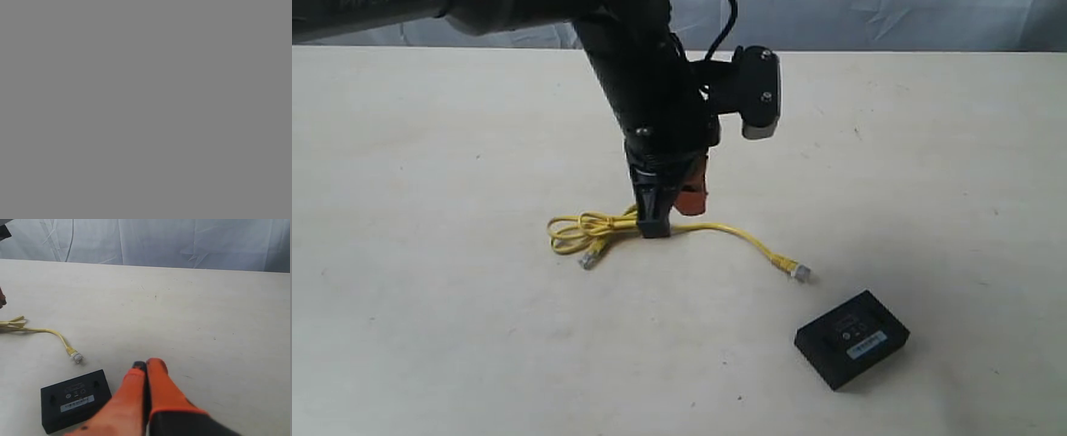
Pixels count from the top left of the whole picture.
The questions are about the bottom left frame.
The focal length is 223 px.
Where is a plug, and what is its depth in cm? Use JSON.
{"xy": [77, 357], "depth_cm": 36.7}
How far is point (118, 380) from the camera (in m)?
0.332
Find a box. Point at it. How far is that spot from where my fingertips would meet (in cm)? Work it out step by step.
Where the fingertips would meet: at (147, 380), depth ≈ 12.0 cm
Box: at (75, 400), depth ≈ 28.1 cm
Ahead = object depth - fingertip depth = 28.1 - 12.0 = 16.1 cm
Right of the fingertips ≈ -8.9 cm
Down from the fingertips ≈ 7.0 cm
Total distance = √(ahead² + right² + down²) = √(16.1² + (-8.9)² + 7.0²) = 19.7 cm
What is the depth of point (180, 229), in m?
0.725
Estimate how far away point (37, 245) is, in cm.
90.6
